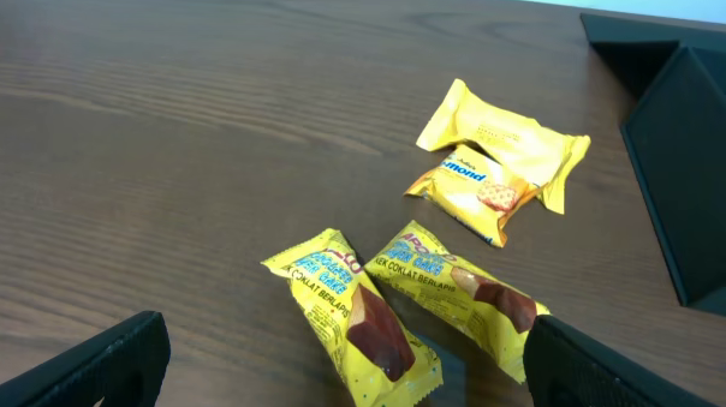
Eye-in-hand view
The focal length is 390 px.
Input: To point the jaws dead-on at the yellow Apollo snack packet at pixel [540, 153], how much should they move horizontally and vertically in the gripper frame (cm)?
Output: right by 14.1 centimeters, then down by 2.3 centimeters
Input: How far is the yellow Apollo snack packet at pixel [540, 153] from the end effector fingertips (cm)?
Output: roughly 24.0 centimeters
